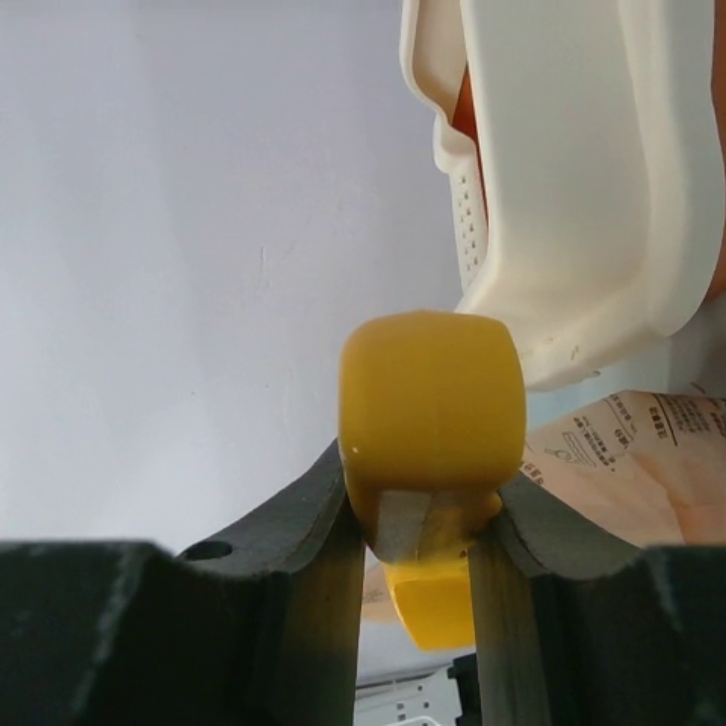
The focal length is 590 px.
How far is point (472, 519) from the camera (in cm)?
9.9
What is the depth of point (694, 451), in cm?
30.3
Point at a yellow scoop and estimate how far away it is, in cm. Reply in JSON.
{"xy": [431, 392], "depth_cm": 7.9}
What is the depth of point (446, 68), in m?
0.459
